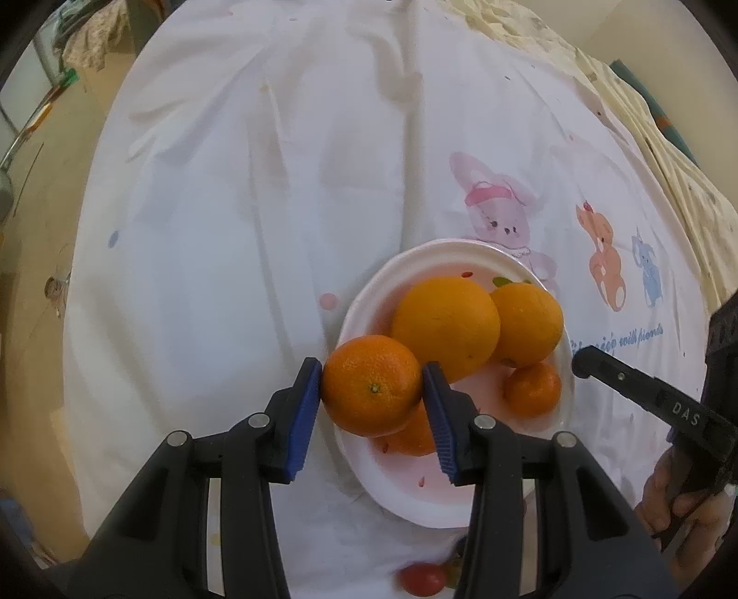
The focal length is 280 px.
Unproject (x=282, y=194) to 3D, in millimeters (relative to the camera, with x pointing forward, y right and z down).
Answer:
(167, -56, -65)

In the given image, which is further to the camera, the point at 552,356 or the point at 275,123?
the point at 552,356

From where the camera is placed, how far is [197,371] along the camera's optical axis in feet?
0.406

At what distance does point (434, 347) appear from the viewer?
0.140 metres

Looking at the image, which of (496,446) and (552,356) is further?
(552,356)

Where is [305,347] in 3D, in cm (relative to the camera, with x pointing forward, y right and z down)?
(15.2, -3.6, 2.8)

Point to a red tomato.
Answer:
[422, 579]

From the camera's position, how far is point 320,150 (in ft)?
0.603

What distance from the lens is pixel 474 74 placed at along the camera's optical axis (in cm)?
27.8

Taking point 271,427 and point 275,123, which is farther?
point 275,123

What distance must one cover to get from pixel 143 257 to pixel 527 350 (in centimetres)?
23.2

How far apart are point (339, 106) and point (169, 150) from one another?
0.140 meters

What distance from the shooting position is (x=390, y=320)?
17.0 centimetres

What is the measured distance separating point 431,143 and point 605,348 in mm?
265

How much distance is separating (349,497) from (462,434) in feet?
0.374

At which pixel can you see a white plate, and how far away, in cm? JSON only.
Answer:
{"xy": [369, 295], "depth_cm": 16.0}

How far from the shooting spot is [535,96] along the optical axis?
31.2 centimetres

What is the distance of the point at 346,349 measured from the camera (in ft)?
0.370

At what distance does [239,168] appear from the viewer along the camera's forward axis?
16.1 cm
